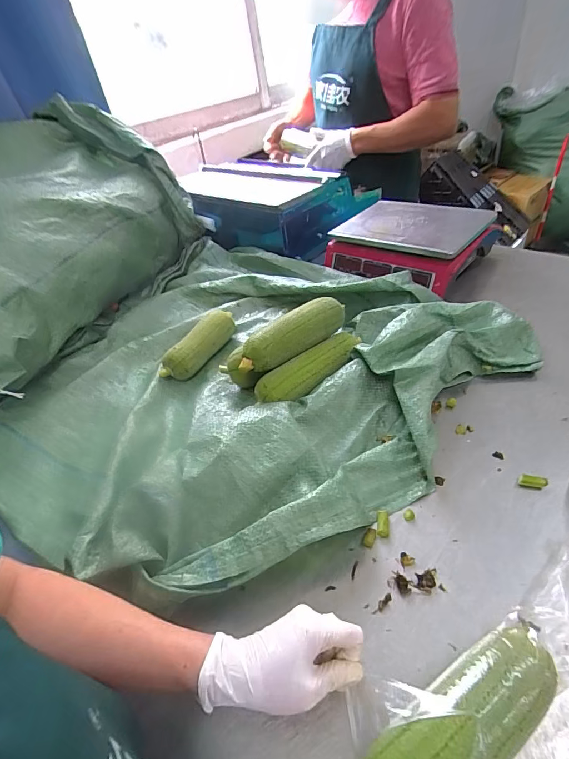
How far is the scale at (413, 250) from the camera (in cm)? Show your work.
Edge pixels: (329, 239), (476, 255)
Real size: about 32.8 cm
Size in pixels = sqrt((476 - 329)^2 + (255 - 239)^2) = 148 px
Focal length: about 380 px
Depth = focal length * real size / size in pixels = 380 * 32.8 / 148 = 84.2 cm
